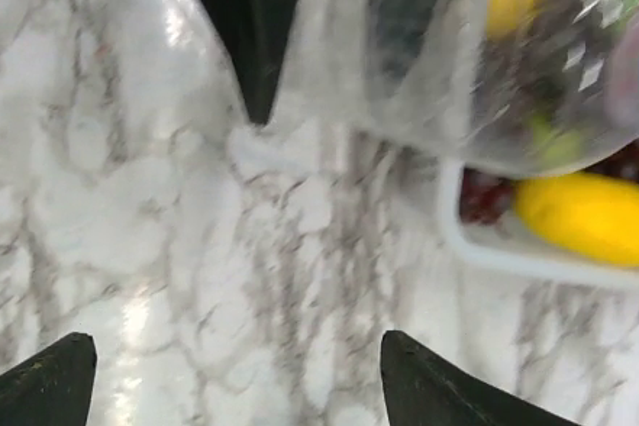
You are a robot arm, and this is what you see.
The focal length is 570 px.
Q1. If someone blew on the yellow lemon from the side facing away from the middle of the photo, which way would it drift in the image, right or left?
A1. Left

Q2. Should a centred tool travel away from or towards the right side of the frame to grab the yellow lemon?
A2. Towards

